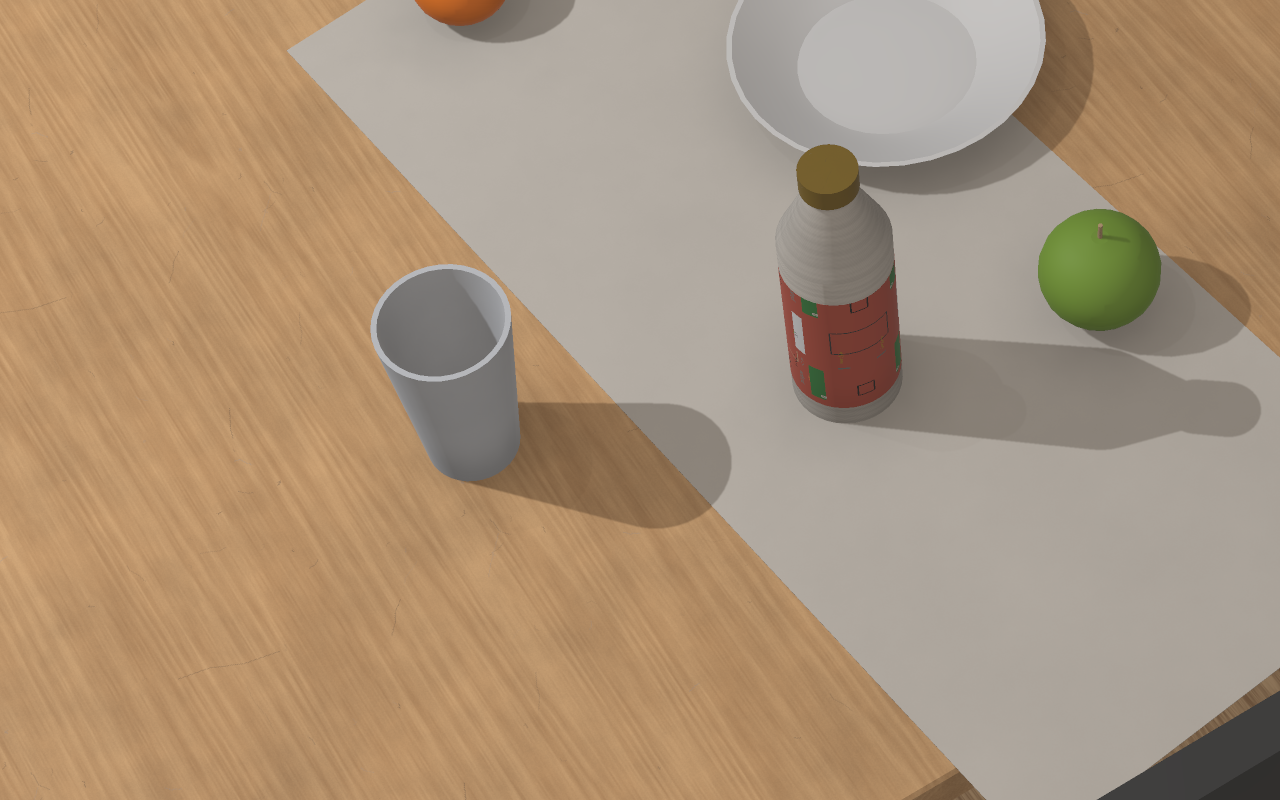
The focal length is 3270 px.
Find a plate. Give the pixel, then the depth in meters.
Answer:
[884,71], 1.824 meters

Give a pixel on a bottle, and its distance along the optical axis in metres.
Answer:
(839,291), 1.605 metres

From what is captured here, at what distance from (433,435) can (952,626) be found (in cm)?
28.1

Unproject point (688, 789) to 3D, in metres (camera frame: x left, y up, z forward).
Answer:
(-0.024, -0.190, 1.600)

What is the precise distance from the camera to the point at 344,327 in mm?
1773

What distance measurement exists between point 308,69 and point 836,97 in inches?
12.02

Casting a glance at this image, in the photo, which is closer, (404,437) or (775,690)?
(775,690)

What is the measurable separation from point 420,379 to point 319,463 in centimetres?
13.5

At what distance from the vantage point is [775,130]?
1783mm

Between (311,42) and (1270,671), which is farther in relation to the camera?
(311,42)

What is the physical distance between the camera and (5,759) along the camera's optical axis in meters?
1.649

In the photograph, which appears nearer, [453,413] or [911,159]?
[453,413]

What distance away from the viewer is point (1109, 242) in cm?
167.8

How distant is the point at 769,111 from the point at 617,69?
0.338ft

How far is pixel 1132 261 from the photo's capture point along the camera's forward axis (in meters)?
1.677

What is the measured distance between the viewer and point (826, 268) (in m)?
1.595

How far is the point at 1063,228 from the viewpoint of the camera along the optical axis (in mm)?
1694

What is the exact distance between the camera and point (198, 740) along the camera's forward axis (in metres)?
1.644

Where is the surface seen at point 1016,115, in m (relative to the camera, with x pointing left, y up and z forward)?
(-0.208, 0.157, 1.803)
